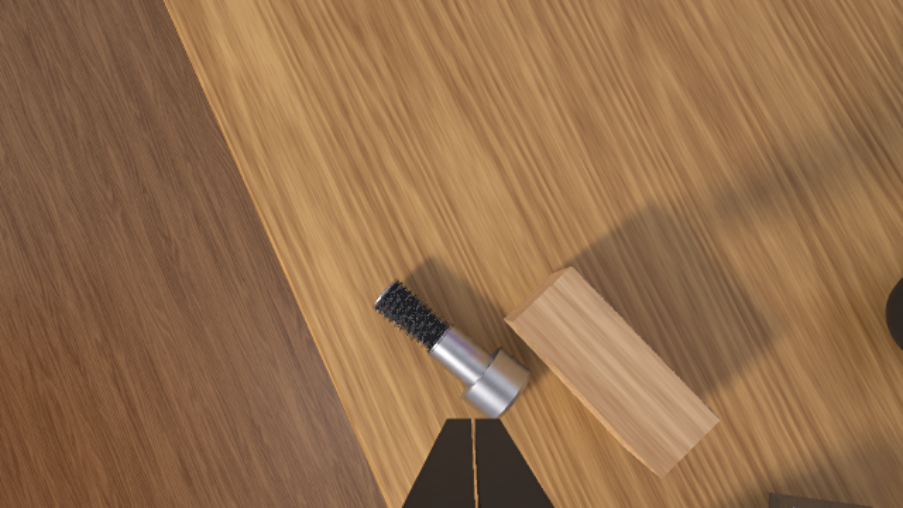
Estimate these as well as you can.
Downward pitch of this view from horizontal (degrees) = 84
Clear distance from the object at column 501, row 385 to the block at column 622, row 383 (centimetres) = 0.6
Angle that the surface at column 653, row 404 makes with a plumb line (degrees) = 90
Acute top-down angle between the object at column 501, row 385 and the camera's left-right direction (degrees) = 39
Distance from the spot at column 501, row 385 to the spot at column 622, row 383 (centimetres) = 4.3
